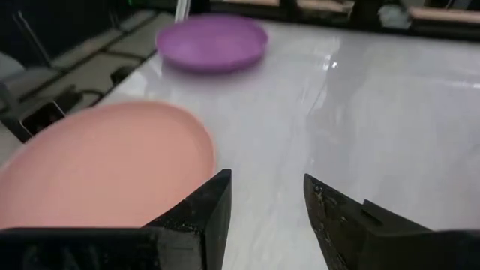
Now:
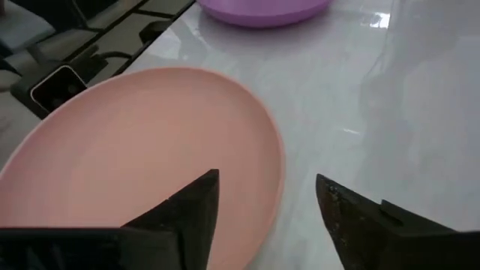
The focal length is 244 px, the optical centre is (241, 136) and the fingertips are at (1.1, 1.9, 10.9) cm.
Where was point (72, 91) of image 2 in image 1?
[52, 120]
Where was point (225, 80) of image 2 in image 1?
[183, 112]
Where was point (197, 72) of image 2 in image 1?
[162, 106]
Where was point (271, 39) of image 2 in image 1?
[221, 81]
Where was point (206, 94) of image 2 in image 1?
[167, 121]
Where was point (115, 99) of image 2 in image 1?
[90, 126]
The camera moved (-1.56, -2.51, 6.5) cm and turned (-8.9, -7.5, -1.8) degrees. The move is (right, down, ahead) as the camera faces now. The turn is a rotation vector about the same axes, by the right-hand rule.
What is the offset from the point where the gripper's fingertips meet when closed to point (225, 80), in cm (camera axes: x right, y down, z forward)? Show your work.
Match in image 1: (183, 112)
Lens distortion: small
Corrected for the turn = (183, 112) rotated by (8.9, 7.5, 1.8) degrees = (216, 72)
Disparity in x = 216 - 225 = -9 px, too small to triangulate
Depth ≈ 22.3 cm
Right of the camera = (x - centre x) × depth / focal length = (225 - 241) × 22.3 / 244 = -1.5 cm
Down from the camera = (y - centre y) × depth / focal length = (80 - 136) × 22.3 / 244 = -5.1 cm
Offset = (right, down, depth) - fingertips = (-1.5, -5.1, 22.3) - (1.1, 1.9, 10.9) = (-2.6, -7.0, 11.4) cm
Would the fingertips close on that exact spot? no
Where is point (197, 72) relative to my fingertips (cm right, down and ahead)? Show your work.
Match in image 1: (162, 106)
Lens distortion: small
Corrected for the turn = (162, 106) rotated by (8.9, 7.5, 1.8) degrees = (196, 66)
Disparity in y = 66 - 72 = -6 px, too small to triangulate
Depth ≈ 23.2 cm
Right of the camera = (x - centre x) × depth / focal length = (197 - 241) × 23.2 / 244 = -4.2 cm
Down from the camera = (y - centre y) × depth / focal length = (72 - 136) × 23.2 / 244 = -6.1 cm
Offset = (right, down, depth) - fingertips = (-4.2, -6.1, 23.2) - (1.1, 1.9, 10.9) = (-5.3, -8.0, 12.3) cm
Would the fingertips close on that exact spot? no
